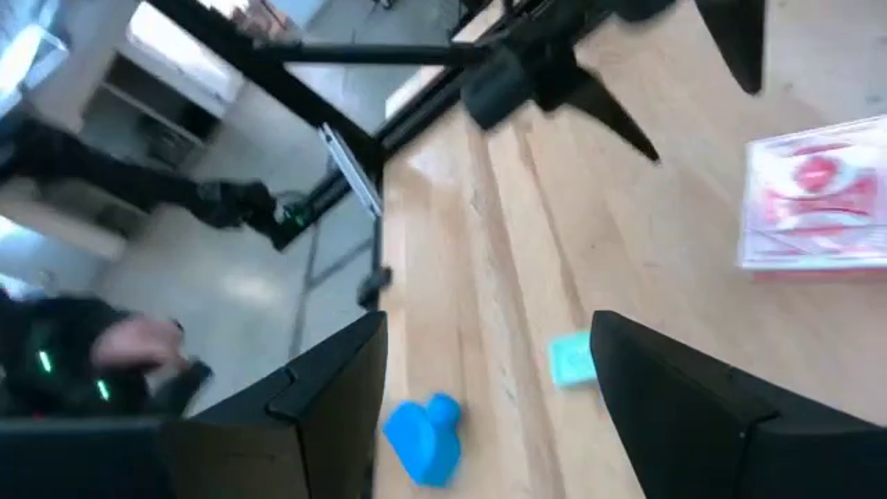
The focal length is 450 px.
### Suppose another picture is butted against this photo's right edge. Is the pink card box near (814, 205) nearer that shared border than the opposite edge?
yes

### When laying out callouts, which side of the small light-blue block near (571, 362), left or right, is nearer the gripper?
left

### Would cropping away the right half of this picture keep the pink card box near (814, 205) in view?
no

